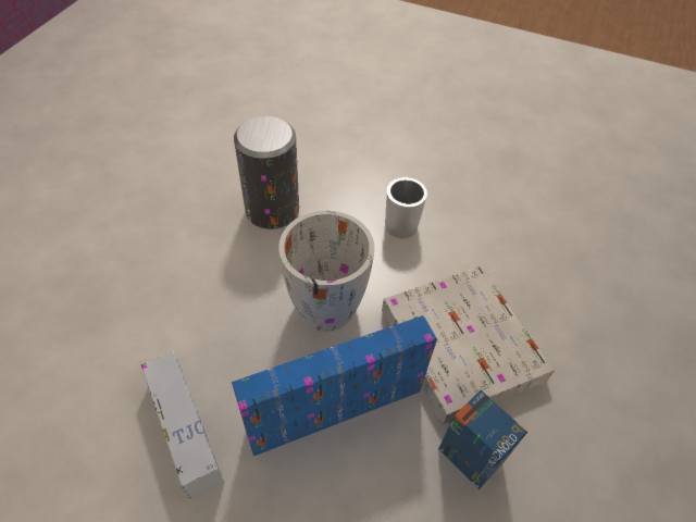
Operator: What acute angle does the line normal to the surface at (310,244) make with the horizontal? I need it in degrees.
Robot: 5
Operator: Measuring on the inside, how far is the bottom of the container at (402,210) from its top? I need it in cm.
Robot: 5.6
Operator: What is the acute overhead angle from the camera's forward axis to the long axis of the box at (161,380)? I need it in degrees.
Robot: 30
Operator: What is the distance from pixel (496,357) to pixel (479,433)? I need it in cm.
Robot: 12.1
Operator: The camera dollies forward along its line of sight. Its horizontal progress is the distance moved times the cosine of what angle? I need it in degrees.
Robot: 53
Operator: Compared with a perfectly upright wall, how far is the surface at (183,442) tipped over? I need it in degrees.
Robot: 90
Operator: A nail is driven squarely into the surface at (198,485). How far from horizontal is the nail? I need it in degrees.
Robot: 1
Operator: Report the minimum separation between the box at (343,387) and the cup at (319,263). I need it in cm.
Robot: 5.6
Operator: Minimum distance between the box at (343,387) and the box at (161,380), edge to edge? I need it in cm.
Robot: 3.1
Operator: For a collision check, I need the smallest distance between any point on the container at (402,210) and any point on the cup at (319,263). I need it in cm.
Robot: 8.3
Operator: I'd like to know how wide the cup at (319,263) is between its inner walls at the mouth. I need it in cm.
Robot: 8.0
